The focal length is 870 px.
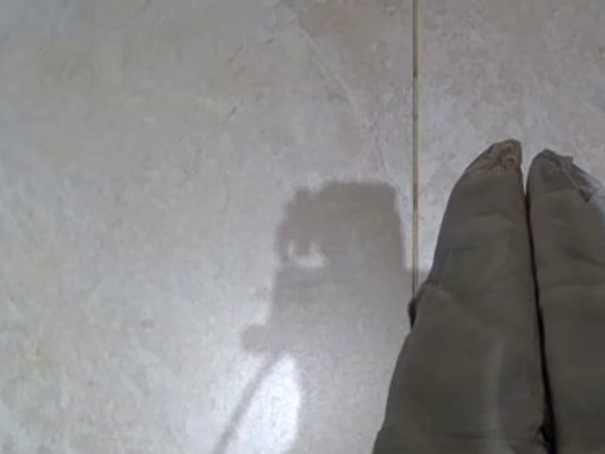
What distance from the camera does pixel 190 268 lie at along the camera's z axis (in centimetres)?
65.8

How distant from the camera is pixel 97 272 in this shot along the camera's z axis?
668mm

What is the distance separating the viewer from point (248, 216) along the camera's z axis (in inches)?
25.82

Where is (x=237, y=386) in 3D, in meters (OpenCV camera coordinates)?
(-0.044, 0.113, 0.644)

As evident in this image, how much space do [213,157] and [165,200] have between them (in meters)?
0.047

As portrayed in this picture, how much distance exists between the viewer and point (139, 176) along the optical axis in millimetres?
671

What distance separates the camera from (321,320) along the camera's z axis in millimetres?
640

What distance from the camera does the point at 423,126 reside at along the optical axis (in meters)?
0.643

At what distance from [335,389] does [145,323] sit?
0.145m

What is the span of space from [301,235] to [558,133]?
202 mm

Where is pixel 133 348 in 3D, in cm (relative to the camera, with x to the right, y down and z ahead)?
(-11.9, 8.7, 65.9)

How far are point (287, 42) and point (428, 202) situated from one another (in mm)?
159

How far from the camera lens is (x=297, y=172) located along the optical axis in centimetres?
65.4

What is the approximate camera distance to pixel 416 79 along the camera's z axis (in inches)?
25.51

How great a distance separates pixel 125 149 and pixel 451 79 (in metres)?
0.245

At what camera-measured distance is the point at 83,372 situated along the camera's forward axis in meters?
0.663

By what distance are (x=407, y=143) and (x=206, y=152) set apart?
0.147m

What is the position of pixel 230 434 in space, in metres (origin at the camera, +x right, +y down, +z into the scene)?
(-0.049, 0.147, 0.641)
